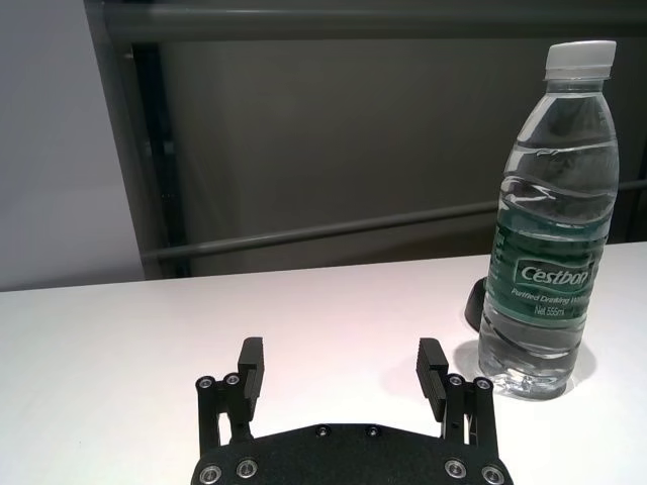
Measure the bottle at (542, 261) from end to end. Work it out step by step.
Actual size ≈ 22.0 cm
Edge pixels: (514, 393), (590, 42)
Apparent size = √((590 - 514)² + (393 - 42)²) = 359 px
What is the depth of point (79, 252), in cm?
46.1
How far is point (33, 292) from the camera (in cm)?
44.7
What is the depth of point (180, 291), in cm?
43.9
